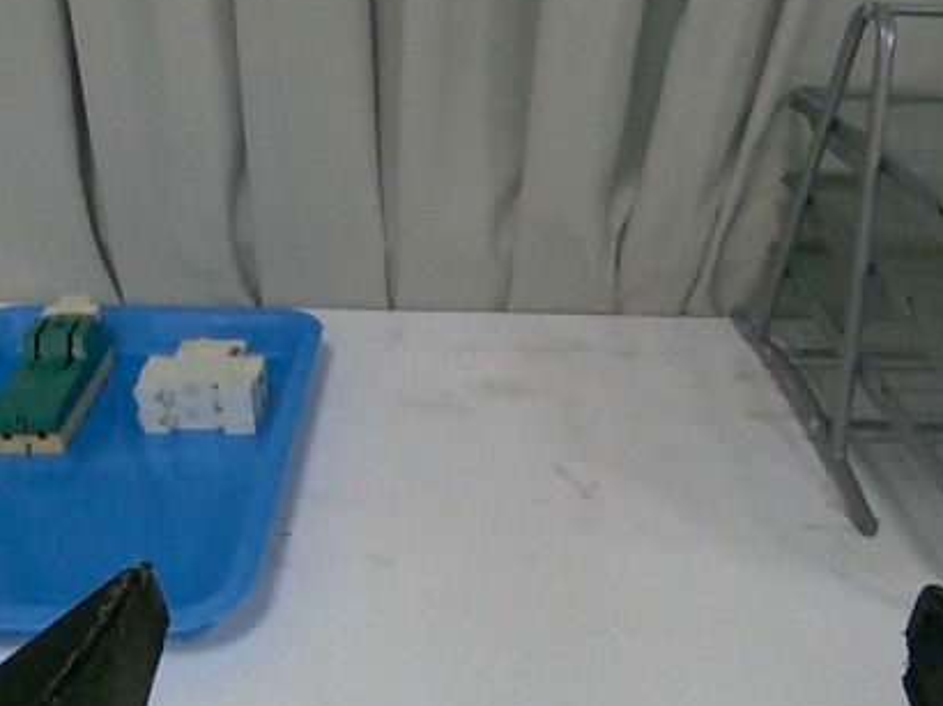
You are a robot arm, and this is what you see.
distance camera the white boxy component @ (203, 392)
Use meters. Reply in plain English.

From the viewpoint of this photo, the white boxy component @ (203, 392) is 0.589 m away.

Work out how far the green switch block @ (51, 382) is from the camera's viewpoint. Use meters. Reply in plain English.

The range from the camera to the green switch block @ (51, 382) is 0.603 m.

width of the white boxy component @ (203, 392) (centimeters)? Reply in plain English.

The real-world width of the white boxy component @ (203, 392) is close to 8.2 cm.

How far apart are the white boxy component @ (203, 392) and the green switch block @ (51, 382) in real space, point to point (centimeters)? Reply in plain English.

Taking depth into account, the white boxy component @ (203, 392) and the green switch block @ (51, 382) are 10.6 cm apart.

